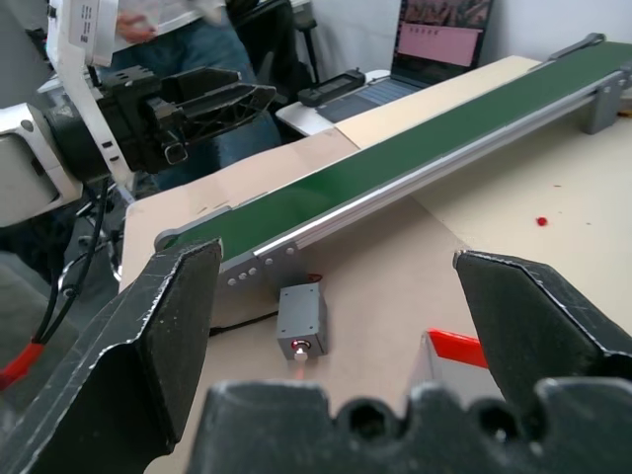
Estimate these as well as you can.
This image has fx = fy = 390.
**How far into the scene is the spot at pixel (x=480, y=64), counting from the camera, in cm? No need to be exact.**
approximately 81 cm

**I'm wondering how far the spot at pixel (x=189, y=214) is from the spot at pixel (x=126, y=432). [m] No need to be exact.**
approximately 0.54 m

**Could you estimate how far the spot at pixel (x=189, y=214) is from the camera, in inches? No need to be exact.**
approximately 23 in

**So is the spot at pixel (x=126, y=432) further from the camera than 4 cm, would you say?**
yes

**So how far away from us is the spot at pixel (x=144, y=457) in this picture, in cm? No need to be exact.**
approximately 6 cm

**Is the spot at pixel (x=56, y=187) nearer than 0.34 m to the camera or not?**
yes

